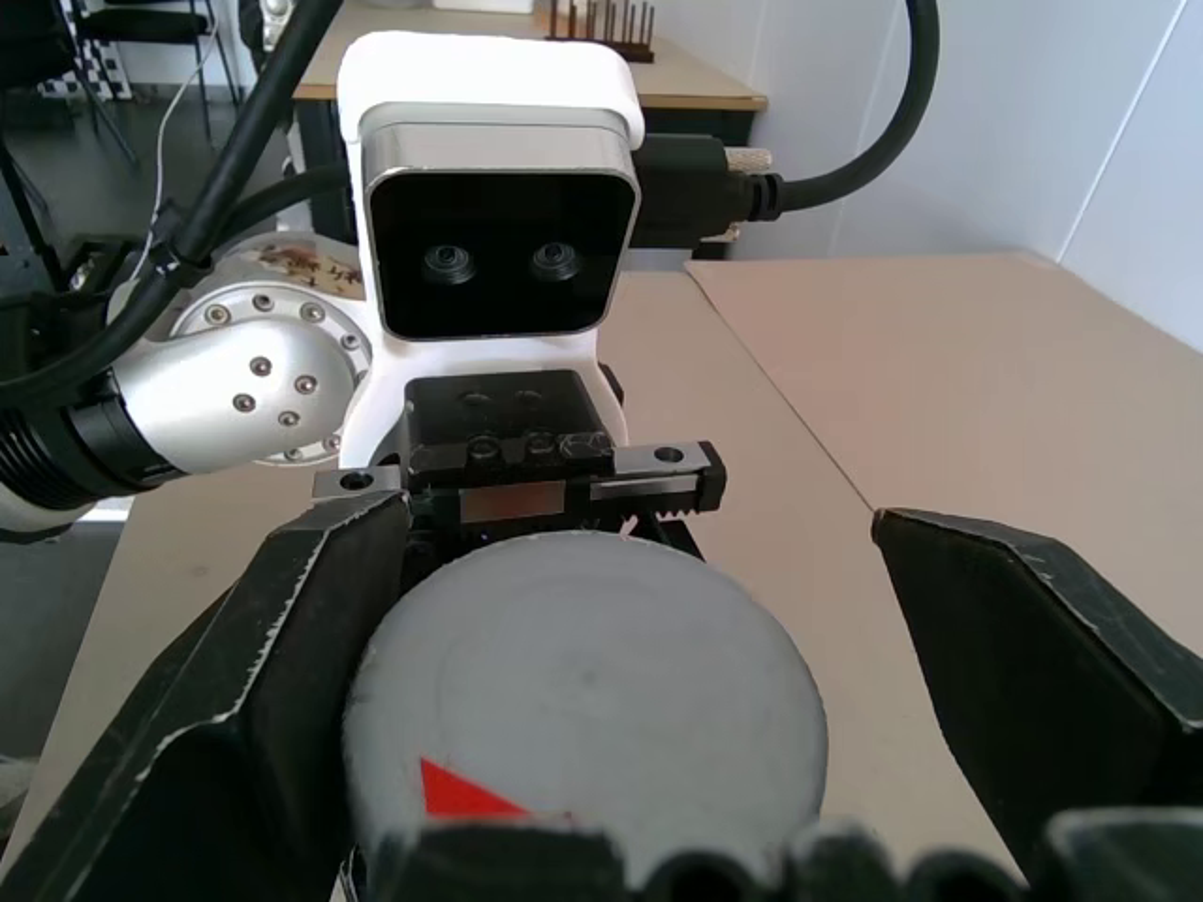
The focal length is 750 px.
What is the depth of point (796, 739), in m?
0.07
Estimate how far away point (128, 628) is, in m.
0.32
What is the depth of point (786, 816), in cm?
6.5
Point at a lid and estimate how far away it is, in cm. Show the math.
Location: (585, 705)
Opposite edges: (350, 691), (824, 722)
Size in the image = √((824 - 350)² + (722 - 691)²) = 475 px
Physical size ≈ 4.7 cm
Depth = focal length × physical size / size in the image = 750 × 4.7 / 475 = 7.4 cm
